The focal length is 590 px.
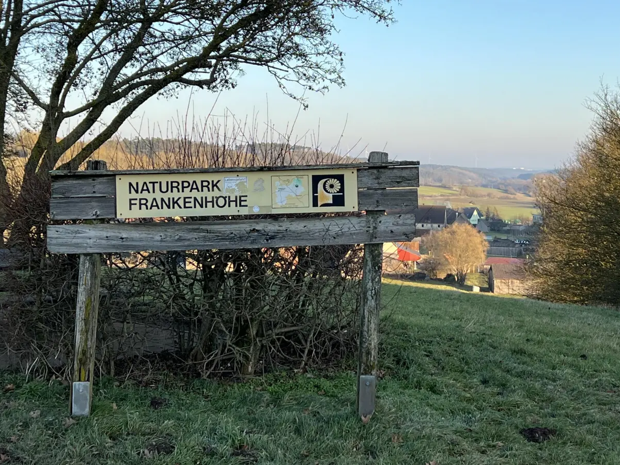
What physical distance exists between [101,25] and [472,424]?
1128 cm

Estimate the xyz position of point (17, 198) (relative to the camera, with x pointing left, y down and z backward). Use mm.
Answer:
(2653, -307, -5403)

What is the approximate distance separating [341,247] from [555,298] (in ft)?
66.8

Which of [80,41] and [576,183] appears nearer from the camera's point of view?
[80,41]

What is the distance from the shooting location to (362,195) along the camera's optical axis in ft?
15.1

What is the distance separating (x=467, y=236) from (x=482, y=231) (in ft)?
57.3

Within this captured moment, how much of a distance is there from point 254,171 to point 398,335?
3.37 m

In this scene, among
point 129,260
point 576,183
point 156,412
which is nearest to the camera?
point 156,412

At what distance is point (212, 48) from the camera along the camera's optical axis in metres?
12.8

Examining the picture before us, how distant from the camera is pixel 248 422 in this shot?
4330mm

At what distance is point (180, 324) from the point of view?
5.64 m

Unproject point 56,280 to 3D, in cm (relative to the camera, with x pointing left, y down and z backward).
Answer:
(225, 42, -527)

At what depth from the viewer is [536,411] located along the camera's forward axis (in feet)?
16.0

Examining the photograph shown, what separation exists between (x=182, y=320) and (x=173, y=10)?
29.2ft

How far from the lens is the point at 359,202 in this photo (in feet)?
15.1

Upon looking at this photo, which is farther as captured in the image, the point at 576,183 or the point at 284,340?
the point at 576,183

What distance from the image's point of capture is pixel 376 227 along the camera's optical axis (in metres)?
4.66

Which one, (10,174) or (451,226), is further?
(451,226)

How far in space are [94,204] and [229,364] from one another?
6.51 ft

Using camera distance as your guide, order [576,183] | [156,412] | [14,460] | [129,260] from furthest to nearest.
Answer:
1. [576,183]
2. [129,260]
3. [156,412]
4. [14,460]

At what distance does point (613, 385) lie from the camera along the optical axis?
5791 millimetres

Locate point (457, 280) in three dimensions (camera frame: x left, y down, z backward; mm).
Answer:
(-11859, 3880, -47049)

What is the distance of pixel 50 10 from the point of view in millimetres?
12300
